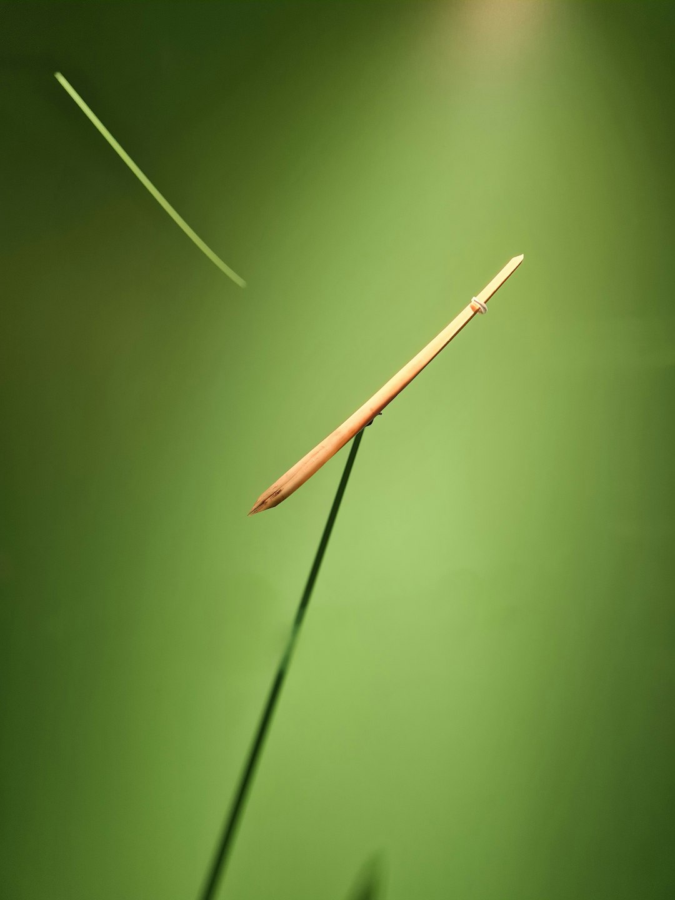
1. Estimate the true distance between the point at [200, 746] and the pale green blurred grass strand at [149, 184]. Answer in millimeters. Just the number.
69
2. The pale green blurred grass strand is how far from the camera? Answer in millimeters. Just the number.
98
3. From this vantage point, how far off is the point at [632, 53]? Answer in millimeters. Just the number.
98
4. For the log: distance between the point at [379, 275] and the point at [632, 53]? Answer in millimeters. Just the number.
42
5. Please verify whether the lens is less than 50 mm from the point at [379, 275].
No
